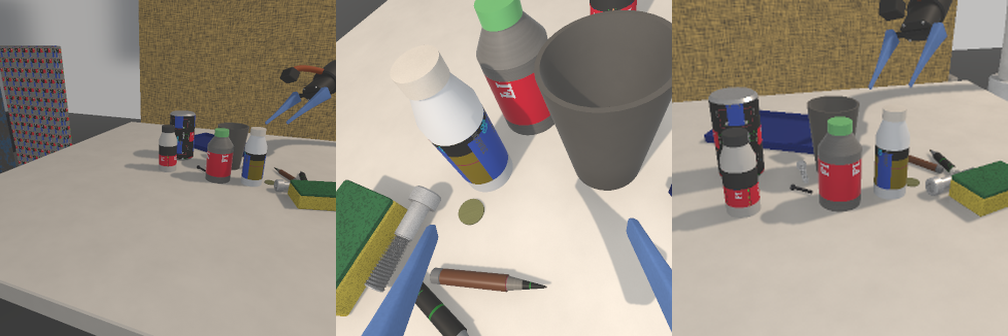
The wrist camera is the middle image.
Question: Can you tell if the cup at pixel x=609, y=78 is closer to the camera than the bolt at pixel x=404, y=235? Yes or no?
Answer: Yes

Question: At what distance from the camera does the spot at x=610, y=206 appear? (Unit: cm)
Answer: Approximately 20.6 cm

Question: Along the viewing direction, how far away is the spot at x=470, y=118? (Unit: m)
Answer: Approximately 0.178 m

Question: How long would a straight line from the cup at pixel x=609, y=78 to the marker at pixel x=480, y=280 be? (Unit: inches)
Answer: Approximately 6.5 in

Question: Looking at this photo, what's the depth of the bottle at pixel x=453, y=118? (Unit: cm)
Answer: Approximately 17.3 cm

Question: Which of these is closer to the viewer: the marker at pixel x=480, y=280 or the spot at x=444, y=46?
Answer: The marker at pixel x=480, y=280

